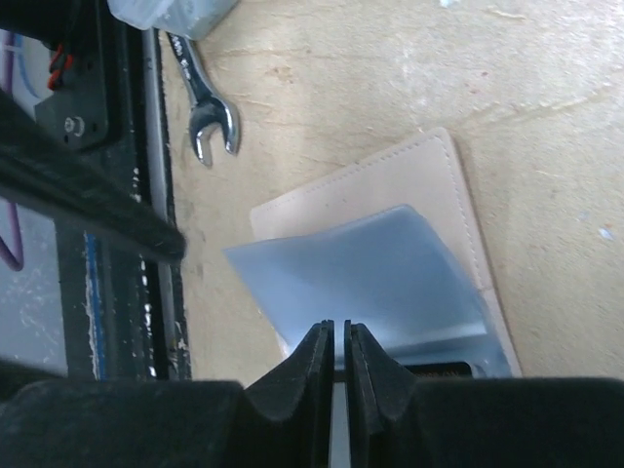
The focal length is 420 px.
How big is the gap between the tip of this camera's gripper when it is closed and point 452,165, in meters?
0.076

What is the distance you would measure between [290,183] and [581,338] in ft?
0.436

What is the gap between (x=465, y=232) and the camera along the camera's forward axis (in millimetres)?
149

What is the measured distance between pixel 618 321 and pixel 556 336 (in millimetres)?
19

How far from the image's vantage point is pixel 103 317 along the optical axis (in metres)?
0.305

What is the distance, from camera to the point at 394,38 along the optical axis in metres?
0.163

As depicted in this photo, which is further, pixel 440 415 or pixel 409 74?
pixel 409 74

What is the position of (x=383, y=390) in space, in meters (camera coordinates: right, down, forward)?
(0.014, 0.030, 0.081)

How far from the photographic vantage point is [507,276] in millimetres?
140

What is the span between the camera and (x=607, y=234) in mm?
121

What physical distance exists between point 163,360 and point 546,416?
0.276 meters

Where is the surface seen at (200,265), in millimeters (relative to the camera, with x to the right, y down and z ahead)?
(-63, 18, 246)

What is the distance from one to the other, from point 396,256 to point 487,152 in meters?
0.050

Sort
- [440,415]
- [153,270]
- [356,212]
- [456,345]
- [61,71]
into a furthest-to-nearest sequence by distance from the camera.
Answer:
1. [61,71]
2. [153,270]
3. [356,212]
4. [456,345]
5. [440,415]

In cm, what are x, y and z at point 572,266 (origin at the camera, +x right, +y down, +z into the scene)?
(8.3, 1.0, 12.7)

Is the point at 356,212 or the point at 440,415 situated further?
the point at 356,212

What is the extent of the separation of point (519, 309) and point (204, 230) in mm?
168

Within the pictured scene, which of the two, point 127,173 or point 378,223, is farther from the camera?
point 127,173

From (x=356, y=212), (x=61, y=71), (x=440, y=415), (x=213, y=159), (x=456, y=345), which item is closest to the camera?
(x=440, y=415)

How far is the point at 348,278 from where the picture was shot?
17.2 centimetres

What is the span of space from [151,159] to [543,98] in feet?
0.734

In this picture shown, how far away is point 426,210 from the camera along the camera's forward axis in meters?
0.158

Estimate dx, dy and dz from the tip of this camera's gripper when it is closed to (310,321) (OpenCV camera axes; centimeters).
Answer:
(-0.9, 0.0, 3.9)

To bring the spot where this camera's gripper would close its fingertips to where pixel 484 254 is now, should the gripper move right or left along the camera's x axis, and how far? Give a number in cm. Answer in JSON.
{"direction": "right", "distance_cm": 5.2}

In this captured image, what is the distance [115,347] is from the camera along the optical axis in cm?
29.9

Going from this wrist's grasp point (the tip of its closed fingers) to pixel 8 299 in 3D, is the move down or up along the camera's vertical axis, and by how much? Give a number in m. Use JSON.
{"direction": "down", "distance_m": 0.023}

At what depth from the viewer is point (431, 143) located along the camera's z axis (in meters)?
0.155
